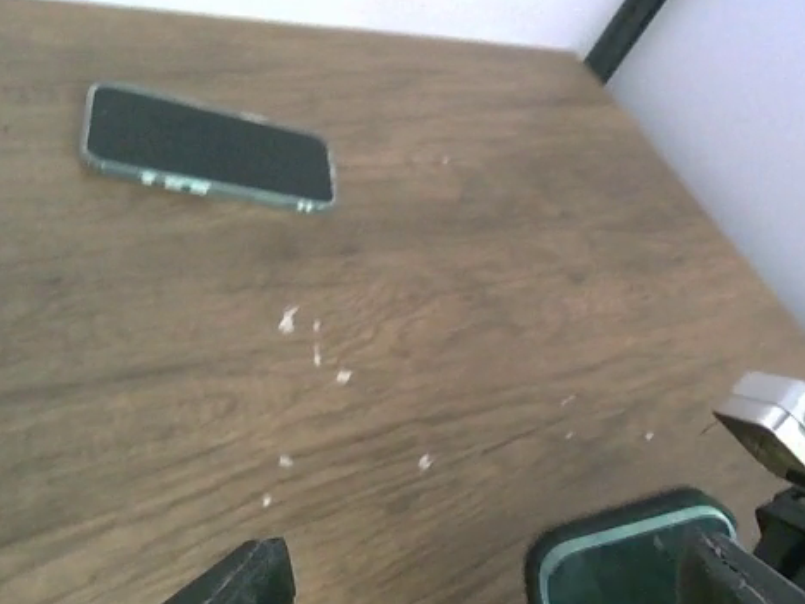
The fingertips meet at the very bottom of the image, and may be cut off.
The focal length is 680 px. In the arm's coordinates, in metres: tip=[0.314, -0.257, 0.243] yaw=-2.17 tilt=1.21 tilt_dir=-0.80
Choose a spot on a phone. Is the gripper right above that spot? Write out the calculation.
Phone: at (143, 136)
Where the gripper would land: below the image
Offset right in the image ≈ -0.122 m
Offset up in the image ≈ 0.319 m
Image right, in the arm's axes = (cos(yaw), sin(yaw)) = (cos(-2.17), sin(-2.17)) = (-0.564, -0.826)
Image up, in the arm's axes = (-sin(yaw), cos(yaw)) = (0.826, -0.564)
Move = offset right · image right + offset up · image up = -0.122 · (-0.564, -0.826) + 0.319 · (0.826, -0.564) = (0.332, -0.079) m
Goal = tip + move = (0.314, -0.257) + (0.332, -0.079) = (0.646, -0.336) m
Distance to move = √(0.332² + (-0.079)²) = 0.341 m
Lined up (within 0.02 m)? 0.341 ≥ 0.02, so no
